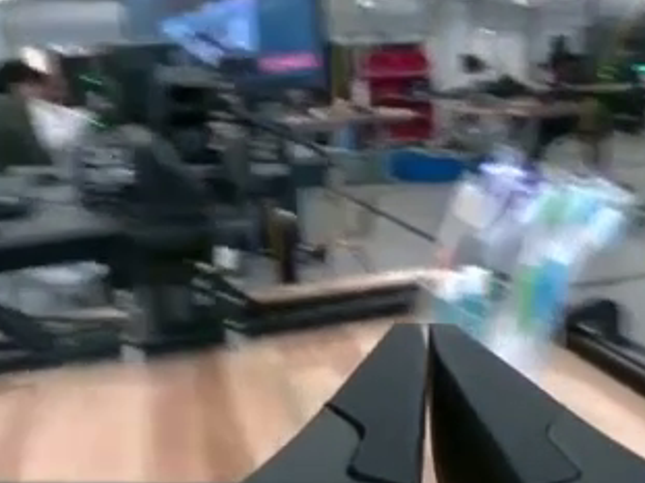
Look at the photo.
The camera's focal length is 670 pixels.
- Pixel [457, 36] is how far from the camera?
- Approximately 17.7 feet
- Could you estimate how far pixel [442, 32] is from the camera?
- Approximately 17.7 feet
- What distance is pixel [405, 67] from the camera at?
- Approximately 17.9 feet
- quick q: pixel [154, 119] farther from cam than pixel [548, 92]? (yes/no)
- No
